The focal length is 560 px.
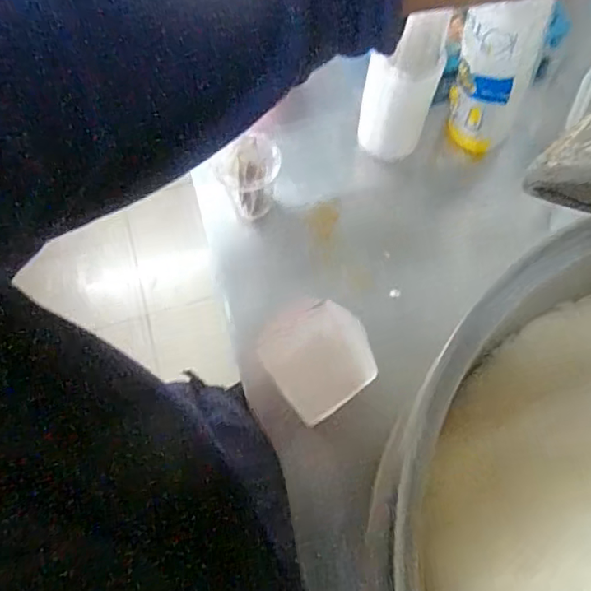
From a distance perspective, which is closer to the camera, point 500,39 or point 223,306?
point 500,39

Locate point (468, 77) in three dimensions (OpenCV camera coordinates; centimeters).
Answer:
(22.0, -27.6, 71.1)

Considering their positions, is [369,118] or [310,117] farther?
[310,117]

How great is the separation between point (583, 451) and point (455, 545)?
0.11 metres

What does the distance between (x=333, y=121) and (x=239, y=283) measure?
0.29m

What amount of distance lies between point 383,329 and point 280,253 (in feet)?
0.56

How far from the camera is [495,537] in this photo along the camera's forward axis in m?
0.39

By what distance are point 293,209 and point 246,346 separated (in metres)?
0.21

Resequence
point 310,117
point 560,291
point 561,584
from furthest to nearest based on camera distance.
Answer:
1. point 310,117
2. point 560,291
3. point 561,584

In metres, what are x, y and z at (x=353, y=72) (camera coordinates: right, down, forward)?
(0.084, -0.322, 0.809)

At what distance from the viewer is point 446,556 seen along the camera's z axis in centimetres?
39.9

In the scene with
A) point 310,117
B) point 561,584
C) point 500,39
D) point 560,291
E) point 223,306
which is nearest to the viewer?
point 561,584

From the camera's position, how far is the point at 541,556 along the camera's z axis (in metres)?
0.38

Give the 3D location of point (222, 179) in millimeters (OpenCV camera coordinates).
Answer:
(-95, -150, 728)

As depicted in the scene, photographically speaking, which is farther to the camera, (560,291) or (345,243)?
(345,243)

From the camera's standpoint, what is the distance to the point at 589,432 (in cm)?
38.7

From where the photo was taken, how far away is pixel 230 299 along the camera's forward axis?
75.3 cm

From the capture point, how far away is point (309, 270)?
0.77 m

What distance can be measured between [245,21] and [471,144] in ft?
2.06

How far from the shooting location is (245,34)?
0.24 meters

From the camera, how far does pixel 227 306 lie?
29.62 inches

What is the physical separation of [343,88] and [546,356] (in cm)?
54.6

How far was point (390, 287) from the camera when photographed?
0.76 meters
